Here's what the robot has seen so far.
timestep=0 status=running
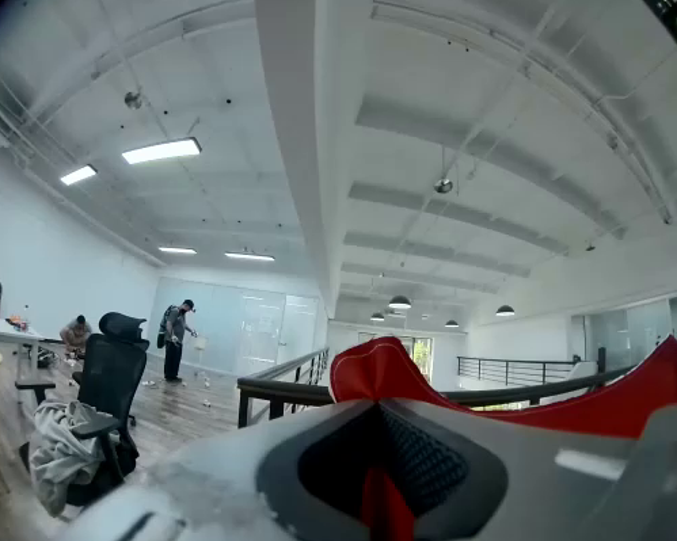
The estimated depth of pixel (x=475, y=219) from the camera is 11.1 feet.
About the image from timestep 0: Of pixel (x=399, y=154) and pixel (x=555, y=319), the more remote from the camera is pixel (x=555, y=319).
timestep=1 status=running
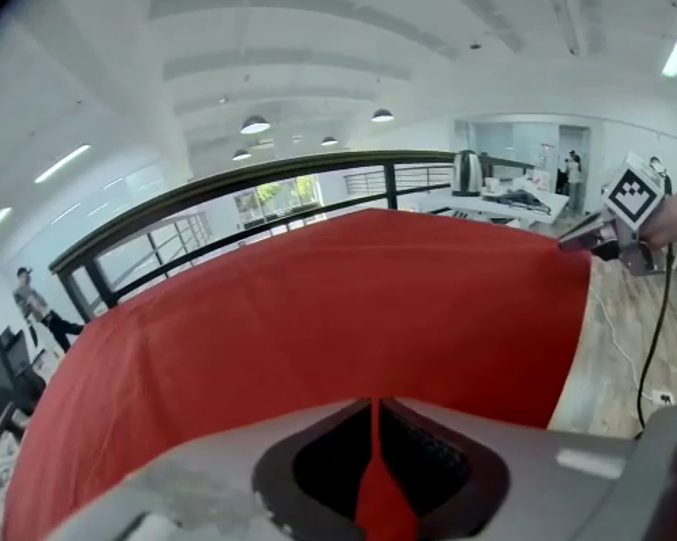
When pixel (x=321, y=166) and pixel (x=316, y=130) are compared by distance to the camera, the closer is pixel (x=321, y=166).
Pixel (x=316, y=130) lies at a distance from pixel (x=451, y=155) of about 21.7 feet.
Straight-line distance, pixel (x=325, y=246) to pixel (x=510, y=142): 22.3 feet.
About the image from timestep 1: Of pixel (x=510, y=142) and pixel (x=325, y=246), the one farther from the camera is pixel (x=510, y=142).
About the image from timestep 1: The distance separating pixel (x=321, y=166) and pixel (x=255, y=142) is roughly 21.4 feet.
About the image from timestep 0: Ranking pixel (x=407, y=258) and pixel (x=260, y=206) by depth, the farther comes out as pixel (x=407, y=258).
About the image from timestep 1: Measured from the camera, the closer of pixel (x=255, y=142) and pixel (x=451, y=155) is pixel (x=451, y=155).
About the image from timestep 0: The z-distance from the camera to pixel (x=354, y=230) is 15.4 feet.
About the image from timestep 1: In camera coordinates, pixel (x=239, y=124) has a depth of 16.2 feet.
